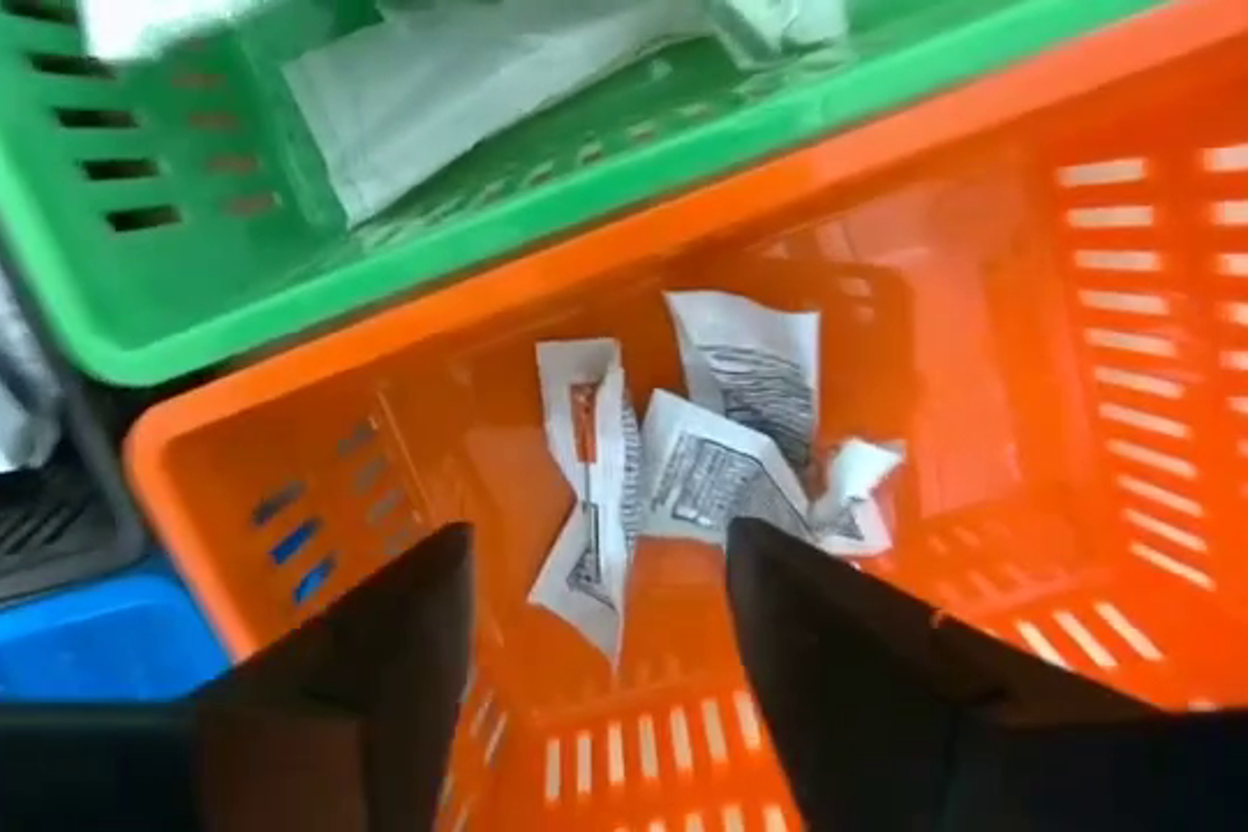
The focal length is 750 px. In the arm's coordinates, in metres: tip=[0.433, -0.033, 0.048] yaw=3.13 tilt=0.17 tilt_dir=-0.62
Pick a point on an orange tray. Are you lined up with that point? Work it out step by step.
Orange tray: at (1078, 301)
Spot straight below the gripper: (607, 472)
Gap right in the picture ≈ 0.080 m
Gap up in the picture ≈ 0.033 m
Picture right, in the arm's axes = (cos(yaw), sin(yaw)) = (cos(3.13), sin(3.13)) = (-1.000, 0.012)
Picture up, in the arm's axes = (-sin(yaw), cos(yaw)) = (-0.012, -1.000)
Move = gap right × picture right + gap up × picture up = 0.080 × (-1.000, 0.012) + 0.033 × (-0.012, -1.000) = (-0.080, -0.032) m
Target = tip + move = (0.433, -0.033) + (-0.080, -0.032) = (0.353, -0.065) m
Length of the move = √((-0.080)² + (-0.032)²) = 0.086 m
Lined up (within 0.02 m)? 0.086 ≥ 0.02, so no
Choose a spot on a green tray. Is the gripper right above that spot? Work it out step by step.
Green tray: at (458, 225)
Spot straight below the gripper: (607, 472)
Gap right in the picture ≈ -0.017 m
Gap up in the picture ≈ 0.046 m
Picture right, in the arm's axes = (cos(yaw), sin(yaw)) = (cos(3.13), sin(3.13)) = (-1.000, 0.012)
Picture up, in the arm's axes = (-sin(yaw), cos(yaw)) = (-0.012, -1.000)
Move = gap right × picture right + gap up × picture up = -0.017 × (-1.000, 0.012) + 0.046 × (-0.012, -1.000) = (0.016, -0.046) m
Target = tip + move = (0.433, -0.033) + (0.016, -0.046) = (0.449, -0.079) m
Length of the move = √(0.016² + (-0.046)²) = 0.049 m
Lined up (within 0.02 m)? 0.049 ≥ 0.02, so no
